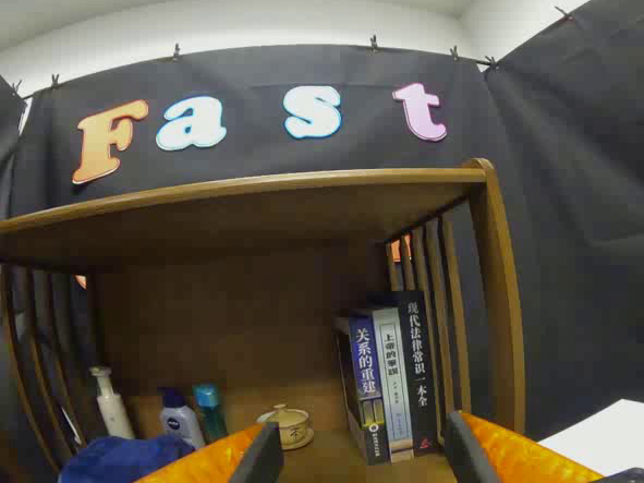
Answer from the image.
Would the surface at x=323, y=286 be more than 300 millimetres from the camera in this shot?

Yes

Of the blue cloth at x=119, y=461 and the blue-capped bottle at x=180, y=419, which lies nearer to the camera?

The blue cloth

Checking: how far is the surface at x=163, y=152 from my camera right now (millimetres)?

993 millimetres

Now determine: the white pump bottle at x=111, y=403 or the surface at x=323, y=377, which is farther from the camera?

The surface at x=323, y=377

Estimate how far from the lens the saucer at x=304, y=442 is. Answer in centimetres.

45 centimetres

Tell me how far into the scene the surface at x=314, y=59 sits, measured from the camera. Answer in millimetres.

1180 millimetres

